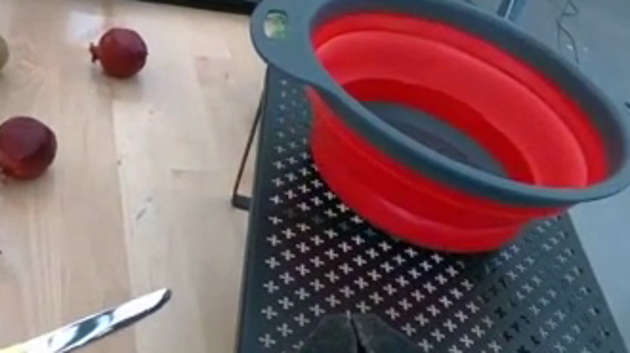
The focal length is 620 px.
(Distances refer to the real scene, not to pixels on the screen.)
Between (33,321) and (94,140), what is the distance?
0.660 feet

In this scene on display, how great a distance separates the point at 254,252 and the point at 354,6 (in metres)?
0.18

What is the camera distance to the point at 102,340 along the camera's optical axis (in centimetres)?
39.9

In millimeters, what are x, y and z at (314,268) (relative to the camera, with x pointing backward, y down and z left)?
(-320, 49, 1)

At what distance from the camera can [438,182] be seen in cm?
28.8

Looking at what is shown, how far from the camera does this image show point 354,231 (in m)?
0.35

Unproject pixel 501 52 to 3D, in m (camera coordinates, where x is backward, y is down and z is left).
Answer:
(-0.425, -0.082, -0.125)

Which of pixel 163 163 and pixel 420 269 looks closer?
pixel 420 269

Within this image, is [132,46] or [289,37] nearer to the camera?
[289,37]

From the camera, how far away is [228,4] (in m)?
0.80

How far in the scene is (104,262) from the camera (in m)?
0.45

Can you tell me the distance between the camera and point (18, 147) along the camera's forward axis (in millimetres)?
464

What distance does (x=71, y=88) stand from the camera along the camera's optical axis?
0.59 m

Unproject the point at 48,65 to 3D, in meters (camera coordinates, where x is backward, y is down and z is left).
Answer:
(-0.606, -0.110, 0.265)

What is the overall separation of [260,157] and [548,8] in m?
4.12

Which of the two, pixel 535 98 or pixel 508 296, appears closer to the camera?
pixel 508 296

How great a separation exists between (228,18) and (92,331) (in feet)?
1.64

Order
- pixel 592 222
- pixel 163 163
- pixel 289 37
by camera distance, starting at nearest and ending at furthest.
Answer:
1. pixel 289 37
2. pixel 163 163
3. pixel 592 222

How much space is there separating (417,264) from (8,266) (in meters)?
0.29

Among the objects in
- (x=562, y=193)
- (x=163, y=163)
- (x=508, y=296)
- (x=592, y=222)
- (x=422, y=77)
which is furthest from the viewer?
(x=592, y=222)

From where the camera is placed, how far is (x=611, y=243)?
90.20 inches

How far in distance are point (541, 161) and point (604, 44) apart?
3.89 metres

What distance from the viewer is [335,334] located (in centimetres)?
9.2
